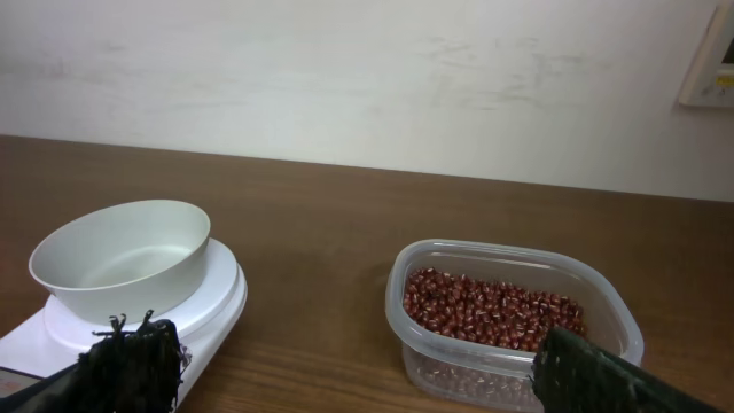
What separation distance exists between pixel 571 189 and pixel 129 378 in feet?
2.101

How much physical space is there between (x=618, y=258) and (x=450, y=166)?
27.2 centimetres

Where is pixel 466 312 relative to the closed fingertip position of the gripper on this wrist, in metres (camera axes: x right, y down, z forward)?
(0.076, 0.044, 0.179)

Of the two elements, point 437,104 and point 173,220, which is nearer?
point 173,220

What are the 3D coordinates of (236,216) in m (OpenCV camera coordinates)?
(-0.166, 0.014, 0.486)

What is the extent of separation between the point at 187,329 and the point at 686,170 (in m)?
0.689

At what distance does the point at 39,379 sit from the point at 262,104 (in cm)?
47.1

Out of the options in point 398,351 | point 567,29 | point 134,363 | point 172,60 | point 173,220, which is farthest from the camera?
point 172,60

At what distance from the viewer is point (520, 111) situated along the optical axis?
55.4 centimetres

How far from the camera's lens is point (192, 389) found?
26.9 cm

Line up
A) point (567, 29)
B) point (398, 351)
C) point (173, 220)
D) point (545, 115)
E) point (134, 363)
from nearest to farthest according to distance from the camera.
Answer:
point (134, 363)
point (398, 351)
point (173, 220)
point (567, 29)
point (545, 115)

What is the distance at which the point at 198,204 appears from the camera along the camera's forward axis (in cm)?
50.8

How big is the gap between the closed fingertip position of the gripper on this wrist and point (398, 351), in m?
0.227

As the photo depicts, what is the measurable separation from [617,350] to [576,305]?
56mm

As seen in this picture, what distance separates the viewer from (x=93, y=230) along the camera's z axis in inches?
12.27

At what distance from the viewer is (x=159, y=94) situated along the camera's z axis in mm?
642

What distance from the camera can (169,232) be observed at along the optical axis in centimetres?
33.9

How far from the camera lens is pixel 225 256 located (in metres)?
0.344

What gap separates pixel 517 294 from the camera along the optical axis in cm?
29.8

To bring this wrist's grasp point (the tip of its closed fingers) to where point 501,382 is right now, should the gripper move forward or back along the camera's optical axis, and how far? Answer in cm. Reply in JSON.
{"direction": "forward", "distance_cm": 13.9}

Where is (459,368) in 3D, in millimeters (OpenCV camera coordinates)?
(61, 104, 237)

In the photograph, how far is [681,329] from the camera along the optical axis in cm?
33.4

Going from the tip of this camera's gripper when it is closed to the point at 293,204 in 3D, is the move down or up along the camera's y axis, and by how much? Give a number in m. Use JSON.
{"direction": "up", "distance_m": 0.036}

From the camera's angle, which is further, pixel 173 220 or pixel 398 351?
pixel 173 220

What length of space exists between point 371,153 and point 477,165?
0.176 metres

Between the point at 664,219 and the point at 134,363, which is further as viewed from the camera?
the point at 664,219

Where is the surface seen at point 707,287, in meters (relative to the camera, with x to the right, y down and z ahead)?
(0.360, 0.085, 0.387)
